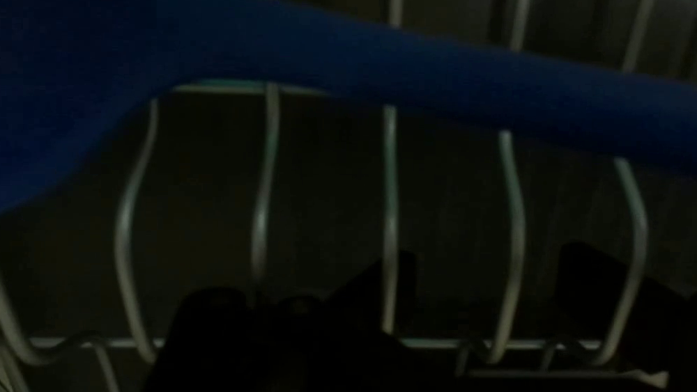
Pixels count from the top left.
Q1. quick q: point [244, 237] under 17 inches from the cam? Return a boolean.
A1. true

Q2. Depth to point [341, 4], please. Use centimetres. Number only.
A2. 16.0

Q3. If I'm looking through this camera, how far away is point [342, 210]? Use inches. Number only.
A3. 7.3

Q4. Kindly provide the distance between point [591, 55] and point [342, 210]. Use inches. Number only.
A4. 3.9

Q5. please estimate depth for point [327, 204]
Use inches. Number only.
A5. 7.3

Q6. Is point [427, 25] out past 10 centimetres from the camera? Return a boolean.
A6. true

